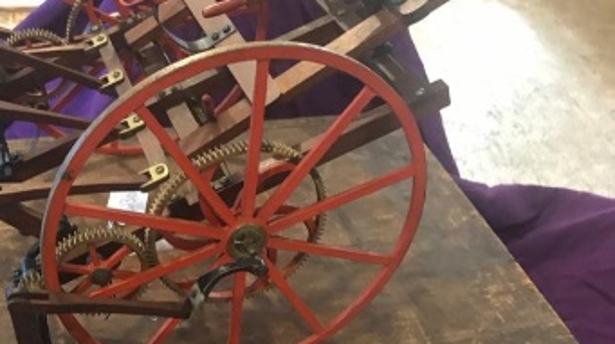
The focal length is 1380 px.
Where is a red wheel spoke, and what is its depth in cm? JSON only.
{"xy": [145, 220], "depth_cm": 73.9}
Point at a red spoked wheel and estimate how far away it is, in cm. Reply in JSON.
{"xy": [244, 218], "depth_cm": 76.2}
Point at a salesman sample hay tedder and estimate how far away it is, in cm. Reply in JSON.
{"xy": [197, 143], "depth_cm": 75.8}
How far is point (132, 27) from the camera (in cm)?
85.7
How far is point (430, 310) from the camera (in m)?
0.880
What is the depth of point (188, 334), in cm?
85.5
